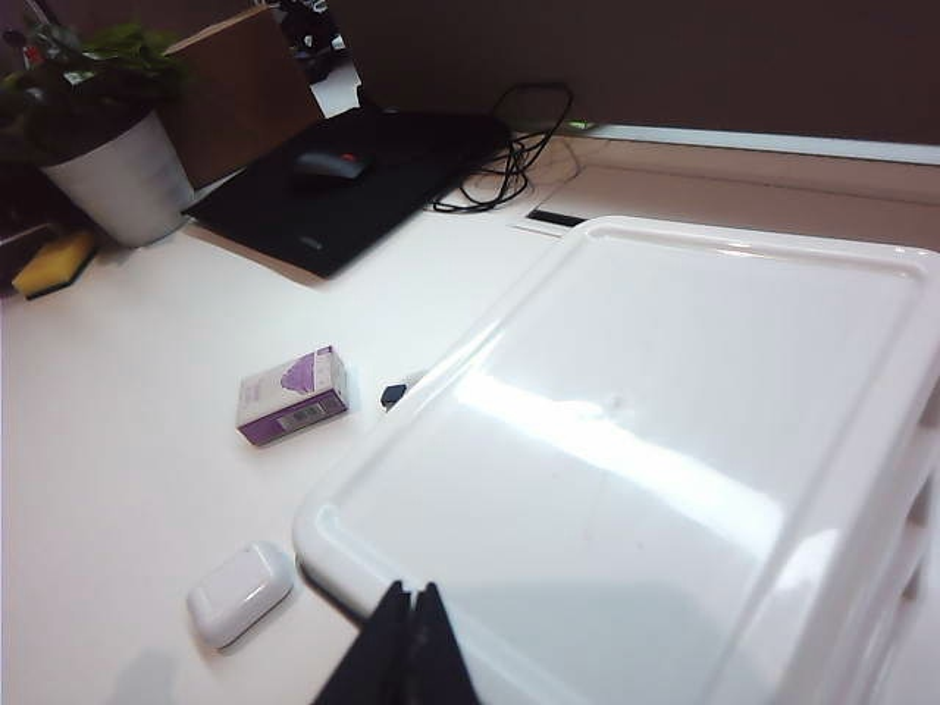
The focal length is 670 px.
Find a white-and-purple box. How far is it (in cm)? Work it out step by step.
Position in the image: (298, 392)
Opposite edges: (237, 418), (346, 374)
Apparent size = sqrt((346 - 237)^2 + (418 - 374)^2) = 118 px
Physical size ≈ 8.1 cm
Distance = focal length * physical size / apparent size = 670 * 8.1 / 118 = 46.0 cm
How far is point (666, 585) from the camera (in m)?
0.14
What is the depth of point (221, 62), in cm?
88.5
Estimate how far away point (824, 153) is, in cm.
52.8
